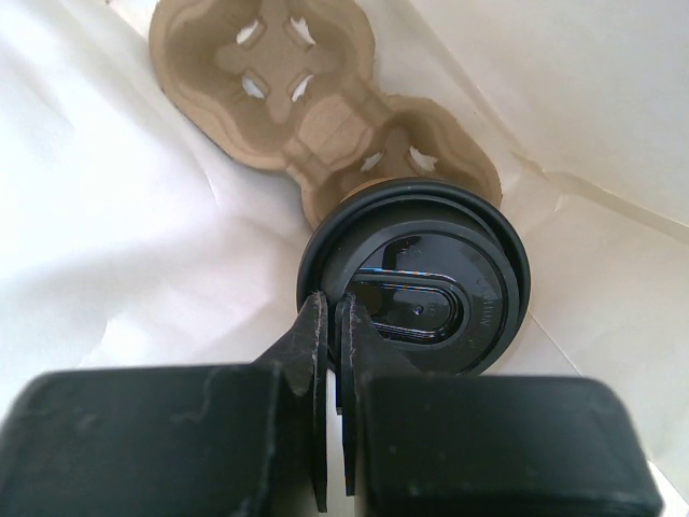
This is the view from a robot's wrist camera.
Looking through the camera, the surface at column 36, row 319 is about 21cm away.
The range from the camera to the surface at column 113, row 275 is 23cm.
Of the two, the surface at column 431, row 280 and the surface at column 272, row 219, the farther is the surface at column 272, row 219.
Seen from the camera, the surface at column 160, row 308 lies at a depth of 24cm.
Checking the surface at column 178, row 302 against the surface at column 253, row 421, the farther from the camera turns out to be the surface at column 178, row 302.
